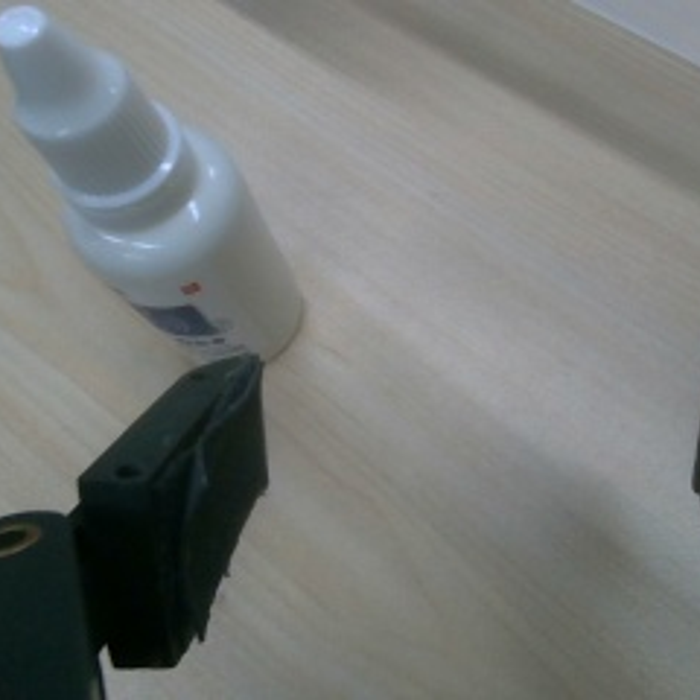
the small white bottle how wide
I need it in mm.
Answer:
26mm
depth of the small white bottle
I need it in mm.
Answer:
99mm
